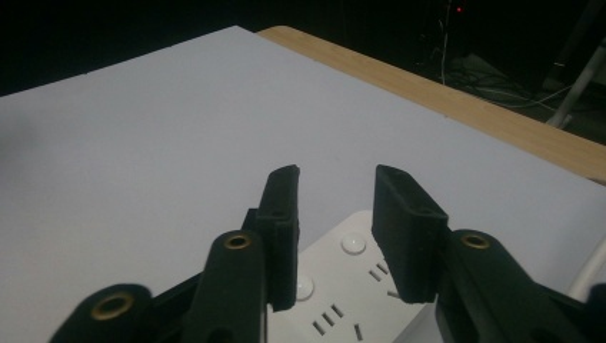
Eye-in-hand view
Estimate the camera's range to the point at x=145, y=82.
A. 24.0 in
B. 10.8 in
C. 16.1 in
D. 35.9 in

C.

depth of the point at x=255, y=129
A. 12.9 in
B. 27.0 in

A.

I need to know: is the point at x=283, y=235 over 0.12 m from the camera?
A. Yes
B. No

B.

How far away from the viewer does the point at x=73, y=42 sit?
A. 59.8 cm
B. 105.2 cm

A.

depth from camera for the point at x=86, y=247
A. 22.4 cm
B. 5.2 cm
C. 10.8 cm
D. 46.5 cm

A.

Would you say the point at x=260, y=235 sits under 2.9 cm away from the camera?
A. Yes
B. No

B.

